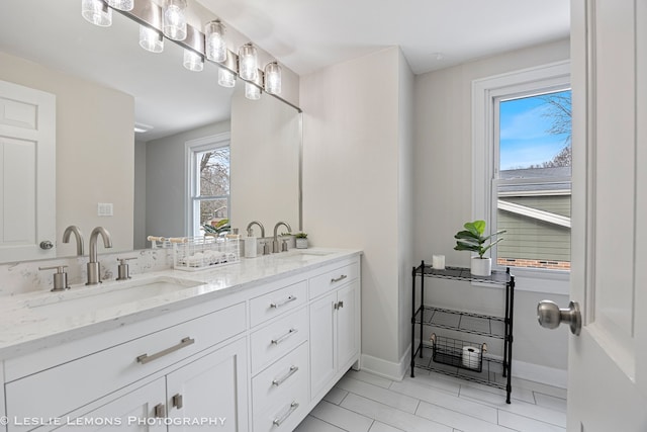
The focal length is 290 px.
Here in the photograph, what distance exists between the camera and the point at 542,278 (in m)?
2.15

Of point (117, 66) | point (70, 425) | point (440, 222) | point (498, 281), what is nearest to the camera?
point (70, 425)

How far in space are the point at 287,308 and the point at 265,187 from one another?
3.73ft

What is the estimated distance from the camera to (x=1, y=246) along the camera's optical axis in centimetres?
104

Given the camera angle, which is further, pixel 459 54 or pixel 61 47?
pixel 459 54

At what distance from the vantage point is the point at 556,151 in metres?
2.16

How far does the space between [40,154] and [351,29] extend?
1849 millimetres

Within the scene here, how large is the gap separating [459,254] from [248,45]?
7.39 ft

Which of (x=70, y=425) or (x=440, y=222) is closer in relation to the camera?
(x=70, y=425)

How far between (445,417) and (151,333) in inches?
68.1

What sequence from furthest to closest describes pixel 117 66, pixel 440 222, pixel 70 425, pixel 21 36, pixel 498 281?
pixel 440 222 → pixel 498 281 → pixel 117 66 → pixel 21 36 → pixel 70 425

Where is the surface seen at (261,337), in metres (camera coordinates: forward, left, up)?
(1.29, 0.28, -0.54)

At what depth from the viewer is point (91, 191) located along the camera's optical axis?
1.26 m

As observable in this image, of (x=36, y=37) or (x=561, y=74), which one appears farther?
(x=561, y=74)

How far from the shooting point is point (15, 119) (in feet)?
3.48

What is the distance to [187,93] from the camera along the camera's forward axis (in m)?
1.73

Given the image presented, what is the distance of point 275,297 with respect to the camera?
1389mm

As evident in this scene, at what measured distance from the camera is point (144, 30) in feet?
4.71

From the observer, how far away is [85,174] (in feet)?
4.07

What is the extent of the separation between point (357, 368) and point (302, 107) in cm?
222

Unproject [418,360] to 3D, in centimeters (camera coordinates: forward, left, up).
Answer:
(240, -79, -120)

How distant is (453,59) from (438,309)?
6.65 feet

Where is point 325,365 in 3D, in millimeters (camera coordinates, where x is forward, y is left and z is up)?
(1784, -9, -925)
